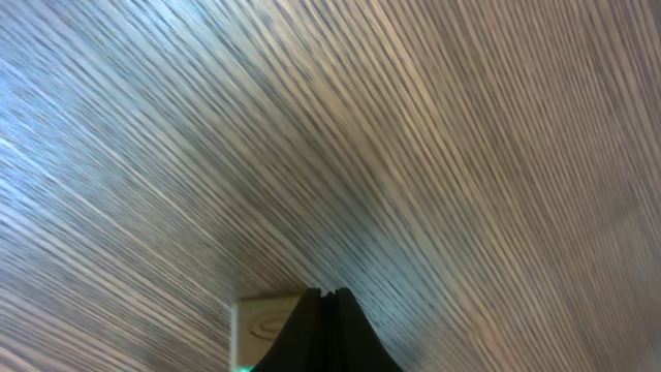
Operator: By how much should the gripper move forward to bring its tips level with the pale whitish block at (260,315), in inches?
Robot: 0.5
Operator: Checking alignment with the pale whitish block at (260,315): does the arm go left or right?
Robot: left
